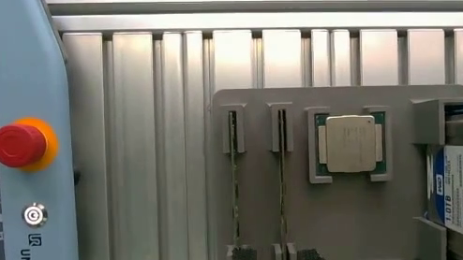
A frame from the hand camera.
Input: I'm curious how wide the square silver processor chip @ [350, 132] is.
Output: ~3.8 centimeters
Input: Depth to the square silver processor chip @ [350, 132], please.
Output: ~28.1 centimeters
